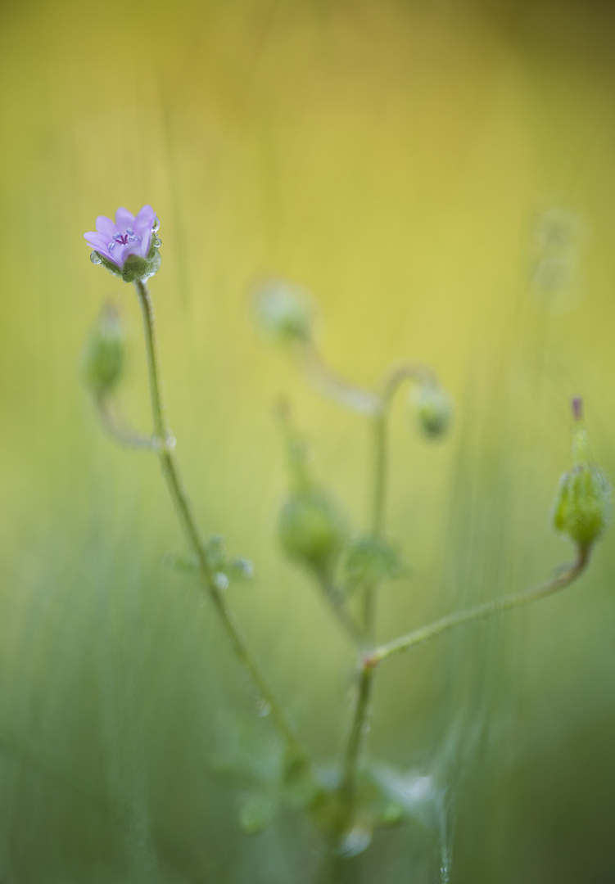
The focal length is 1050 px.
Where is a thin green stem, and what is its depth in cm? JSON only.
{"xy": [191, 524], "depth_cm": 9.0}
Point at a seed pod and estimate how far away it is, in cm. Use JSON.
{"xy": [311, 529], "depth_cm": 10.4}
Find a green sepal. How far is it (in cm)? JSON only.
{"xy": [134, 265], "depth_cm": 8.6}
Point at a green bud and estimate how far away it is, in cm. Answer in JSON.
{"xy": [105, 353], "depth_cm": 10.6}
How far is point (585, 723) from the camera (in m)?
0.140
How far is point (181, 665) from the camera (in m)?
0.121
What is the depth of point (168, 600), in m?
0.122
